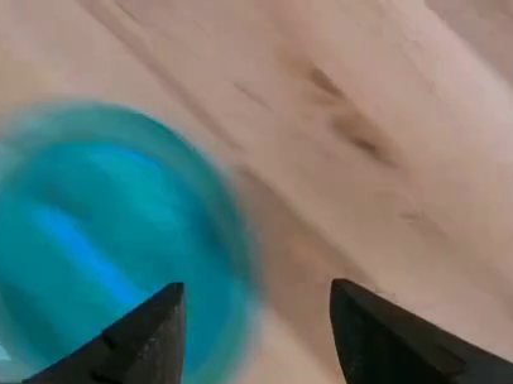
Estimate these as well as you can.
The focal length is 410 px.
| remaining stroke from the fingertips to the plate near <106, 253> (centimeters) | 8.1 |
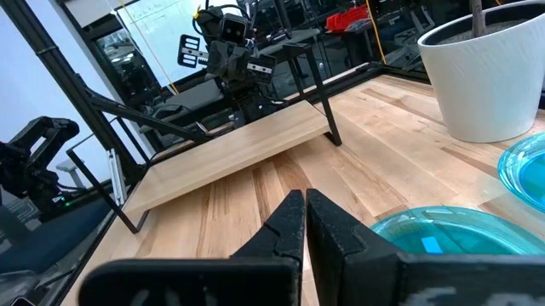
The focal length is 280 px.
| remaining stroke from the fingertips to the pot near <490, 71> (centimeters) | 21.3 |
